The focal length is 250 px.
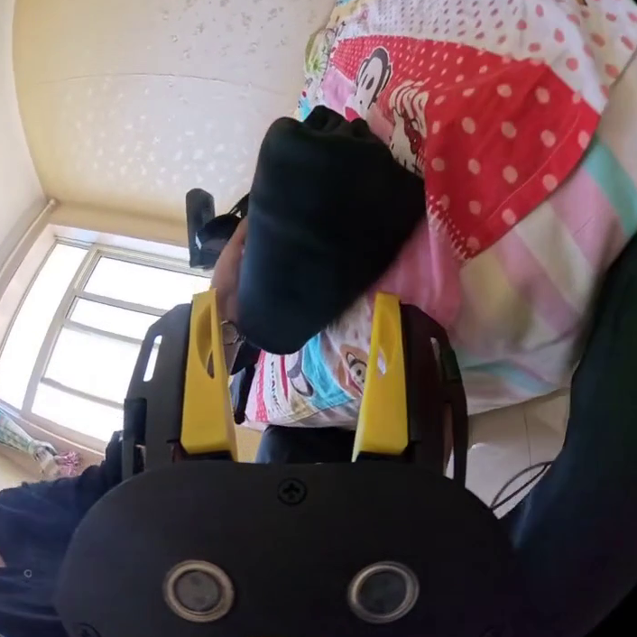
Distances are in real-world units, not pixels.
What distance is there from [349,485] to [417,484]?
0.016 metres

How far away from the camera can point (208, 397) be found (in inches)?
2.71

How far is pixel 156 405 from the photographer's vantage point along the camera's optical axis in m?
0.064

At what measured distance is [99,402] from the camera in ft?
4.556

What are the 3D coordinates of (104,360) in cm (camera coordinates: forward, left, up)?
(154.1, 169.2, -38.2)

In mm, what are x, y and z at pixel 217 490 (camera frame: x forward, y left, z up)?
(45, 20, -38)

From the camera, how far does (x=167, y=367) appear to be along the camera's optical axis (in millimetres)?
73

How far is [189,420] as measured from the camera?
0.206 ft

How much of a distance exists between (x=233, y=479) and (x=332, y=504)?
0.86 inches

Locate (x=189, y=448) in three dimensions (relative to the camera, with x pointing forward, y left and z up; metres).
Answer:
(0.057, 0.033, -0.036)

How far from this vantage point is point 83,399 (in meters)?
1.343

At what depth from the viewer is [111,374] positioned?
1524mm

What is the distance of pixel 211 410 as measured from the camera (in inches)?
2.61

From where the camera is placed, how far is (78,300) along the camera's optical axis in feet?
5.339
